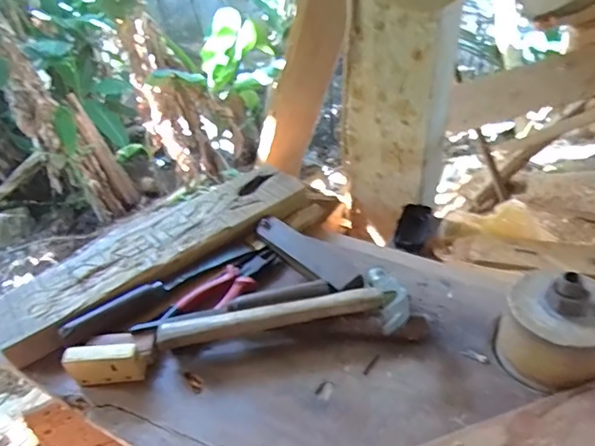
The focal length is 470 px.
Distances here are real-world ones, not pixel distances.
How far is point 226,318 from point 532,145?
209.6 cm

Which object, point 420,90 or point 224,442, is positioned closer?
point 224,442

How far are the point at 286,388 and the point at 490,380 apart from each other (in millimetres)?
210

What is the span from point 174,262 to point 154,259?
1.11 inches

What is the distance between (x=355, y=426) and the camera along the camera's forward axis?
458 mm

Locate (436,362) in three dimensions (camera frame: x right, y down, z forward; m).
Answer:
(0.147, 0.148, 0.498)

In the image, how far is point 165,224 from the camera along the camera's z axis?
0.70 metres

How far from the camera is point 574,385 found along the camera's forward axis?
44.1cm

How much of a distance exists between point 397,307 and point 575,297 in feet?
0.54

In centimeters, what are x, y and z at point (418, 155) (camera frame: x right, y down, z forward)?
(20.5, -11.6, 80.1)

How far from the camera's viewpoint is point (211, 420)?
488mm

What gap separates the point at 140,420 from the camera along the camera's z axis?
49.9 centimetres

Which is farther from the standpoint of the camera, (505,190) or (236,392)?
(505,190)

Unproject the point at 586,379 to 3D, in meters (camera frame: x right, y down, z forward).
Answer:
(0.267, 0.144, 0.436)

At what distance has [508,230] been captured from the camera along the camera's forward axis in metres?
0.73

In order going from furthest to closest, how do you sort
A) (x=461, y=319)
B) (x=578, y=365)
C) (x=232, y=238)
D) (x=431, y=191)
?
1. (x=431, y=191)
2. (x=232, y=238)
3. (x=461, y=319)
4. (x=578, y=365)

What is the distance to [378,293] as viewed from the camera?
1.739 ft

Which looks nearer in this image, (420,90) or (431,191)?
(420,90)

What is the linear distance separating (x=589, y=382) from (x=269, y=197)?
46.5cm

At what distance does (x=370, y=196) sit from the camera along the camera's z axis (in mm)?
920

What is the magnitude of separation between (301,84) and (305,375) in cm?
62.5

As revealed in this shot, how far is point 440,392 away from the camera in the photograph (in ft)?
1.55

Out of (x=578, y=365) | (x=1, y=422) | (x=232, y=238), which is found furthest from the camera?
(x=1, y=422)
